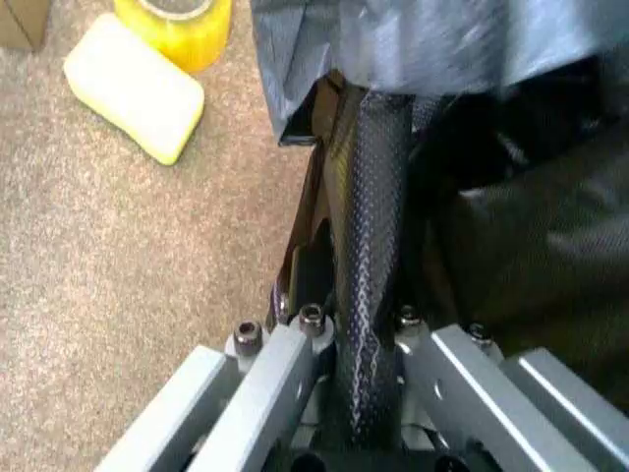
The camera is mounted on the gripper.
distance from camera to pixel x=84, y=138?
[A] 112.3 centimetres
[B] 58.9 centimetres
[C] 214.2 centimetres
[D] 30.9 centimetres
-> [D]
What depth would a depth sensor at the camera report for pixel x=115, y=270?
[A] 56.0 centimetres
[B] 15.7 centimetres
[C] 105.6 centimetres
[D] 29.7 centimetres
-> [D]
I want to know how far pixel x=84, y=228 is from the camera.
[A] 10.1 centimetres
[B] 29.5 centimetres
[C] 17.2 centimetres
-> [B]
